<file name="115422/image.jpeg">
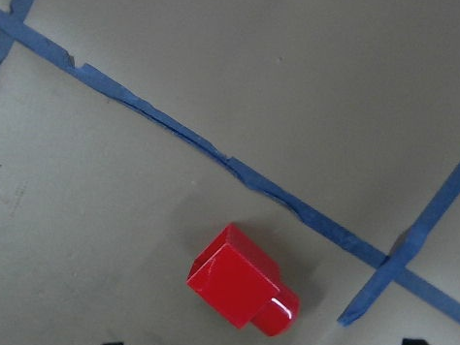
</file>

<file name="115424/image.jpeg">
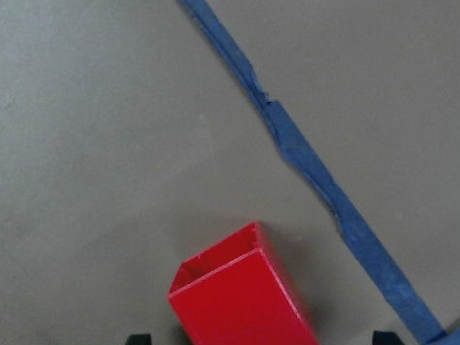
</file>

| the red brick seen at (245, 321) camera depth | 12.4 centimetres. |
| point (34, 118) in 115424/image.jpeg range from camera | 14.8 centimetres. |
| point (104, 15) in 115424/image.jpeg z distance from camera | 14.3 centimetres. |
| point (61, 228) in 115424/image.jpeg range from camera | 15.2 centimetres. |
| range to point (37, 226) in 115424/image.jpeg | 15.3 centimetres. |
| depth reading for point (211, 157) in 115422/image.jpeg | 23.5 centimetres. |
